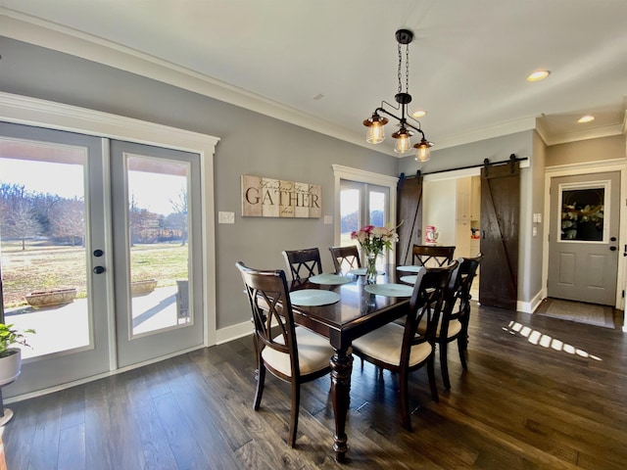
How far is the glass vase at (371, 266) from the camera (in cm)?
225.3
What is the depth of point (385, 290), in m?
1.95
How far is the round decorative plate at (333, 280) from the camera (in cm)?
230.9
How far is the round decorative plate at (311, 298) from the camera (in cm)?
177.6
